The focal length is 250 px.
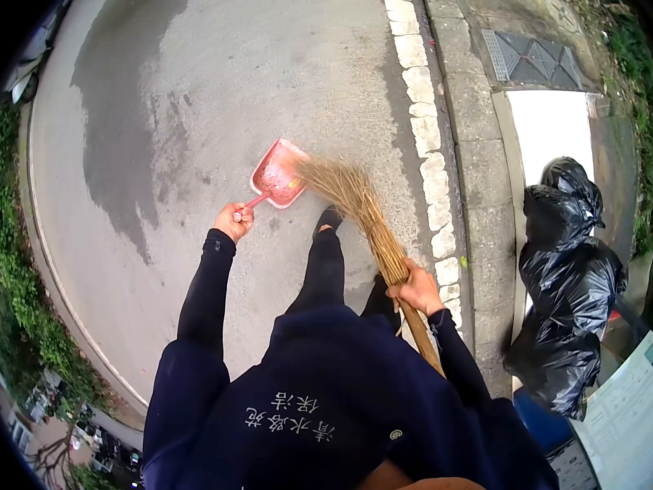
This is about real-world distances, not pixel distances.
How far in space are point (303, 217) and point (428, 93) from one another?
896 millimetres

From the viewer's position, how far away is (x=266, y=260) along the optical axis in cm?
135.3

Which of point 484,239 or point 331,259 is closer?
point 331,259

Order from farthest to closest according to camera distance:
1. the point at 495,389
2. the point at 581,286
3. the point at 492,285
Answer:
the point at 495,389 > the point at 492,285 > the point at 581,286

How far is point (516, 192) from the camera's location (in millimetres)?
1015

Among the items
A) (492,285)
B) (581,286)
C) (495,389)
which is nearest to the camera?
(581,286)

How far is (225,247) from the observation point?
1.560 ft

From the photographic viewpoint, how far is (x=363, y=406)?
19.3cm

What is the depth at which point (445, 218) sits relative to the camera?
3.991ft

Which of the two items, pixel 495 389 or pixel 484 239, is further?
pixel 495 389

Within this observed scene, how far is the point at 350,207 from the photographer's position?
31.45 inches

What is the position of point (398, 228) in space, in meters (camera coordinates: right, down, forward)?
(0.368, -0.086, 1.256)

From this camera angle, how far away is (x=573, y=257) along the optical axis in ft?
2.787

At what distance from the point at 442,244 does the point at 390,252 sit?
0.844 metres

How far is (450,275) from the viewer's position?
1332 millimetres

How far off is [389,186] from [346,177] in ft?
1.303

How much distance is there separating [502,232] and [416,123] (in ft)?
2.521

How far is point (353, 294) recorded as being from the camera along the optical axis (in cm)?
139.9

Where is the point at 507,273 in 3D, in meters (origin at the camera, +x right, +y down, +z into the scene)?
(1.137, 0.174, 1.270)

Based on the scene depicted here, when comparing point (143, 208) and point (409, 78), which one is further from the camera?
point (143, 208)

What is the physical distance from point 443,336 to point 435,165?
0.968 metres

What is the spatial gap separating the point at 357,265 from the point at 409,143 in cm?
69.1

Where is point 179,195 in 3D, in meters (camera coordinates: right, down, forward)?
(-0.868, -0.293, 1.269)
